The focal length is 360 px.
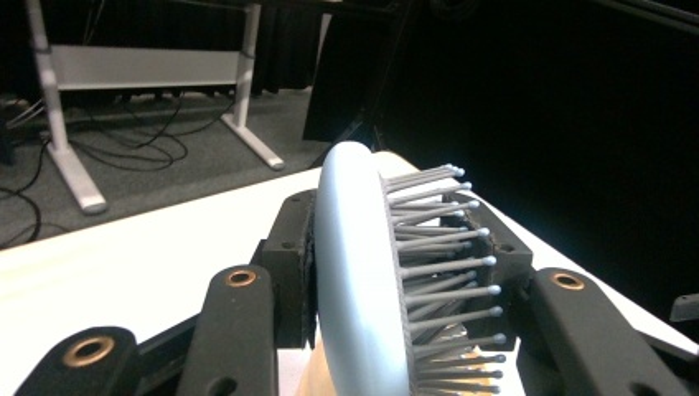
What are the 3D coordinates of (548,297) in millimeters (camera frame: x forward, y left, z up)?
(67, -37, -19)

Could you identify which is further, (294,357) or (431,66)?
(431,66)

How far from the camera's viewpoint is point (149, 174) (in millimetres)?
1383

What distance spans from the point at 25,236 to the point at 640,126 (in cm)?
177.4

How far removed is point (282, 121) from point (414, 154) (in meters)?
0.86

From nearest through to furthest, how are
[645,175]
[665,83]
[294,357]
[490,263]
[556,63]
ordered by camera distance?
[490,263]
[294,357]
[665,83]
[645,175]
[556,63]

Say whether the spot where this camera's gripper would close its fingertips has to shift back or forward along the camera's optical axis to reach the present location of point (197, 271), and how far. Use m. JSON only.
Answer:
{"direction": "forward", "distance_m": 0.192}

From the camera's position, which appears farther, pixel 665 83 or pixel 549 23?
pixel 549 23

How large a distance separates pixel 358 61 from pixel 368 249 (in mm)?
1457

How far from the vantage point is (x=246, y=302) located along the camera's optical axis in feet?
0.21

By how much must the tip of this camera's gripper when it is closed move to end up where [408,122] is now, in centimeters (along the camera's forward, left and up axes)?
(138.4, -23.5, 32.2)

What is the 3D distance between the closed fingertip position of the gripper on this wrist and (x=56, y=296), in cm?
27.8

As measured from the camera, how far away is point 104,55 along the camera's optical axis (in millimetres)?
1262

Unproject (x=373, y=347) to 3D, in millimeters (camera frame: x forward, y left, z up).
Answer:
(64, -4, -27)

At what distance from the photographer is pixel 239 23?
1593 mm

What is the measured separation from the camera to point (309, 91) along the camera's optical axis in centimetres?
244.8

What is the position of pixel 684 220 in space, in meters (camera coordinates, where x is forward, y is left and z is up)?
(0.969, -0.914, -0.060)

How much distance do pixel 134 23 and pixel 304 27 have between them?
3.355ft

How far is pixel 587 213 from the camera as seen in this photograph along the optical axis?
1.11 metres

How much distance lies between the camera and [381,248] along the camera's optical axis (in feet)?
0.24

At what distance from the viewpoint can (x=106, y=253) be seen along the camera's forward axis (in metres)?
0.31

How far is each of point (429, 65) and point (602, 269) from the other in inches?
36.21

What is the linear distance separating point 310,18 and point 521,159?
153.1 cm

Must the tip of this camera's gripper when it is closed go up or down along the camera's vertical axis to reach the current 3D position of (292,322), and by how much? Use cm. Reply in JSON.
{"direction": "down", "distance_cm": 1.9}

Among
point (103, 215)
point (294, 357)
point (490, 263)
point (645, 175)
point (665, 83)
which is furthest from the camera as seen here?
point (103, 215)

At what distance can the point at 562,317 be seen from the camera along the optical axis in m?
0.06

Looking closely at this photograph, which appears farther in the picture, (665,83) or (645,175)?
(645,175)
